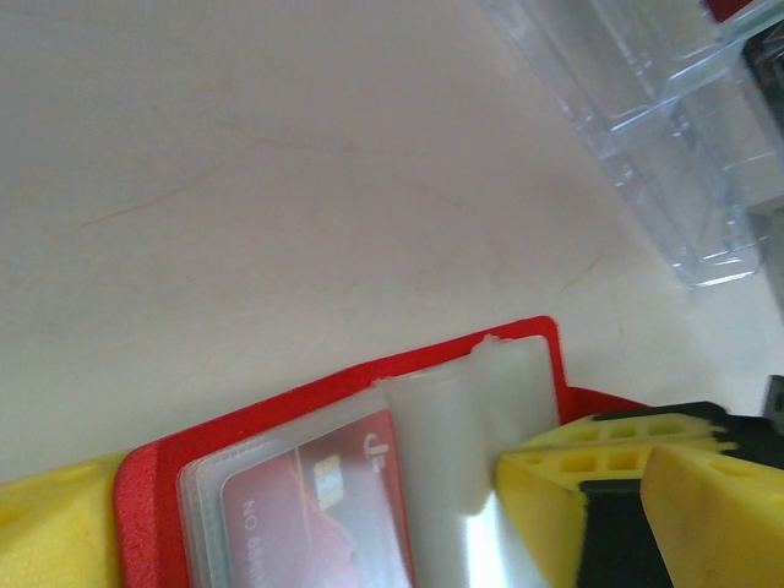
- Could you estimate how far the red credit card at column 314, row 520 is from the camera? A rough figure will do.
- 11 cm
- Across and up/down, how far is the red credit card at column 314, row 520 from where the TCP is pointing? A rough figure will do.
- left by 2 cm; down by 3 cm
